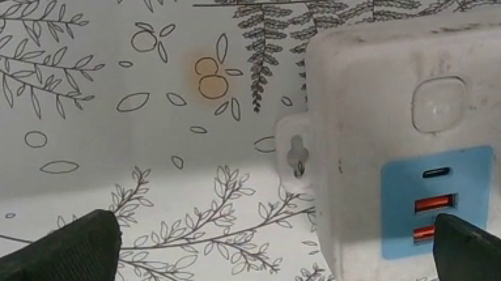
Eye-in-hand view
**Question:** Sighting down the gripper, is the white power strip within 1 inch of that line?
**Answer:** No

